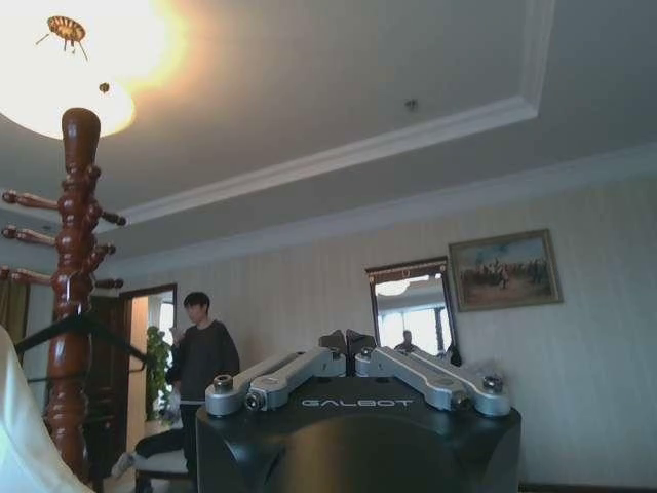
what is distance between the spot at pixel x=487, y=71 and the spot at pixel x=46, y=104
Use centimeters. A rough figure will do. Around 222 cm.
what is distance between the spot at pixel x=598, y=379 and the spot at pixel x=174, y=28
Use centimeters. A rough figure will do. Around 356 cm.
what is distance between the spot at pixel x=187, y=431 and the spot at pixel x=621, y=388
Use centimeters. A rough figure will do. Around 325 cm.
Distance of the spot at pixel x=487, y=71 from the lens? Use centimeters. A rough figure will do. I'd estimate 229 cm.
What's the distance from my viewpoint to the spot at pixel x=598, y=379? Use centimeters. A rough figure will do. Maybe 296 cm.
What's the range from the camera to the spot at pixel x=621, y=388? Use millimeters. Around 2890 mm.
